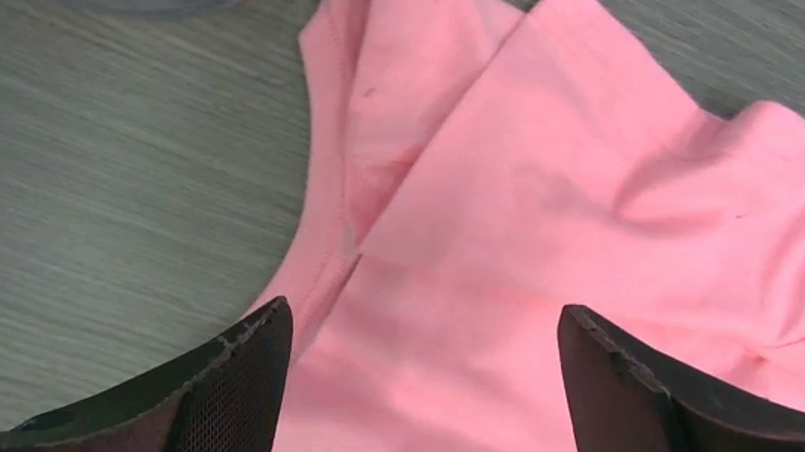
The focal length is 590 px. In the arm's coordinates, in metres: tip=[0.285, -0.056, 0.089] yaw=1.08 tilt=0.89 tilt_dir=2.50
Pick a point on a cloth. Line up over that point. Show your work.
Cloth: at (512, 167)
Going straight down, the gripper lands at: (398, 294)
Error right in the image ≈ 0.040 m
Error up in the image ≈ 0.046 m
Image right, in the arm's axes = (cos(yaw), sin(yaw)) = (cos(1.08), sin(1.08)) = (0.471, 0.882)
Image up, in the arm's axes = (-sin(yaw), cos(yaw)) = (-0.882, 0.471)
Move = error right × image right + error up × image up = 0.040 × (0.471, 0.882) + 0.046 × (-0.882, 0.471) = (-0.022, 0.057) m
Goal = tip + move = (0.285, -0.056) + (-0.022, 0.057) = (0.263, 0.001) m
Distance to move = √((-0.022)² + 0.057²) = 0.061 m
Lined up before the move (within 0.02 m)? 0.061 ≥ 0.02, so no
